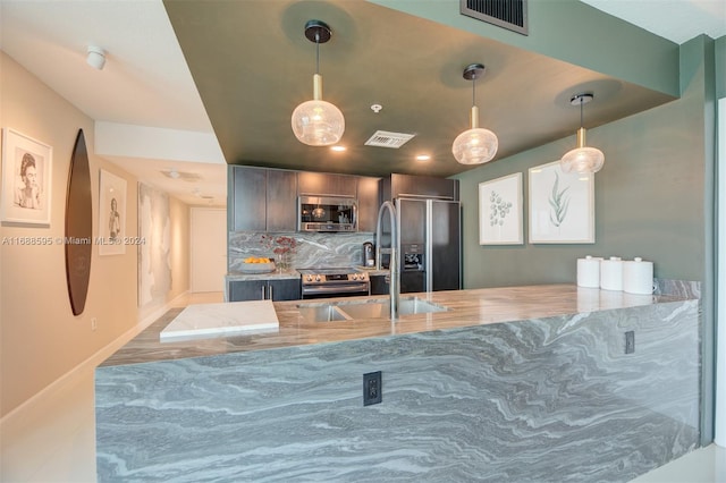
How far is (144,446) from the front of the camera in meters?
0.91

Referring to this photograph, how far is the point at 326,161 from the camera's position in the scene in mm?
3416

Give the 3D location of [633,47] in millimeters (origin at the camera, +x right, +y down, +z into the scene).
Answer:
(1571, -1130, 1754)

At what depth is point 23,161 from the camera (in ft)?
7.34

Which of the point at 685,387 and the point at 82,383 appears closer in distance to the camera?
the point at 685,387

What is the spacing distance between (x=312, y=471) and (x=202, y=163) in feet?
11.4

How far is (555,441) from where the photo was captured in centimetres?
148

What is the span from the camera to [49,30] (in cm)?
184

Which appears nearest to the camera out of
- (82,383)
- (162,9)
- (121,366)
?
(121,366)

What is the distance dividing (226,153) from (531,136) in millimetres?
2961

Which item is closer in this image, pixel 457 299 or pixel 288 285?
pixel 457 299

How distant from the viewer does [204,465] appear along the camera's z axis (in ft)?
3.14

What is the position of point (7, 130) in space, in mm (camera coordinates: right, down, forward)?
(-2465, -767, 2094)

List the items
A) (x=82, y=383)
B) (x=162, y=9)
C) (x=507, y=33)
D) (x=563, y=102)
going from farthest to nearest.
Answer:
(x=82, y=383) > (x=563, y=102) > (x=162, y=9) > (x=507, y=33)

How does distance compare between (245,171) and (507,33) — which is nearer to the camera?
(507,33)

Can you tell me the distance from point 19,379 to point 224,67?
8.86ft

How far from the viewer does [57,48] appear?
201cm

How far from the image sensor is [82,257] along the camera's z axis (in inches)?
117

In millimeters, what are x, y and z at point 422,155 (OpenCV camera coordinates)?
(628, -903, 3186)

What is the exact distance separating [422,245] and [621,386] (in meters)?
2.37

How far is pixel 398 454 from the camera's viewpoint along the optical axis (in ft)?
3.88

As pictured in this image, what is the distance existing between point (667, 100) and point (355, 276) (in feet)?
9.62

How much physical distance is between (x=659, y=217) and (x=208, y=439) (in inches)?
112
